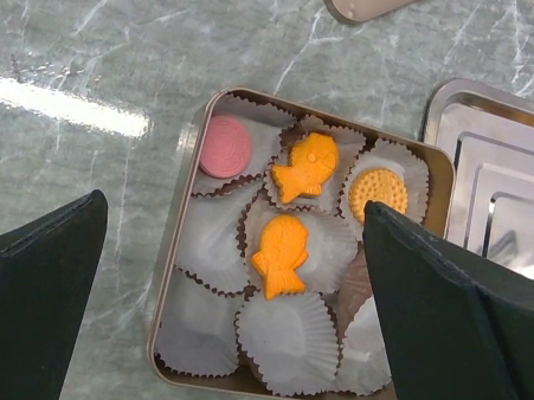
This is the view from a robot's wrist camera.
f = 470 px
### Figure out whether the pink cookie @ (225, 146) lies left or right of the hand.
left

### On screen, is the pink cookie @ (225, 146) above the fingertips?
yes

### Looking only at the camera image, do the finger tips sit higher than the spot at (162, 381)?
yes

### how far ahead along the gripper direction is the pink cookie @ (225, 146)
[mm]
128

